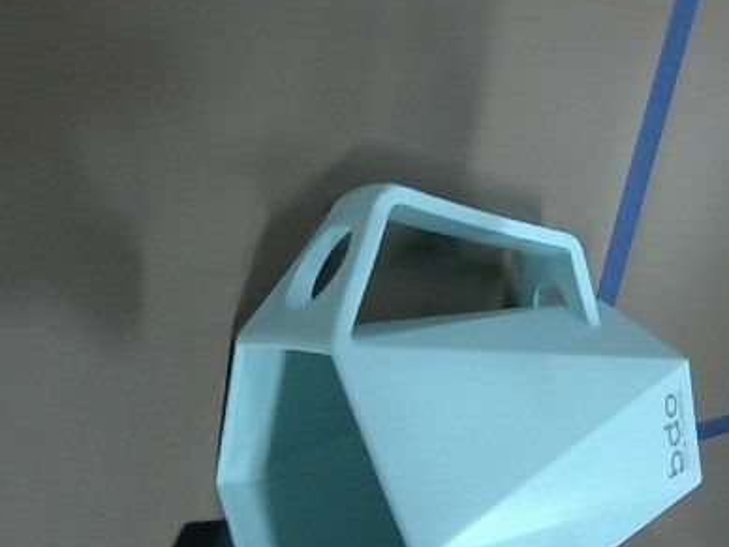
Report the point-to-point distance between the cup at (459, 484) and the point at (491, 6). 4.5 inches
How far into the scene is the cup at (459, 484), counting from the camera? 6.8 inches
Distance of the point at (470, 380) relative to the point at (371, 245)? 1.4 inches
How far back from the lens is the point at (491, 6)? 8.3 inches
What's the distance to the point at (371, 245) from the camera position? 7.5 inches
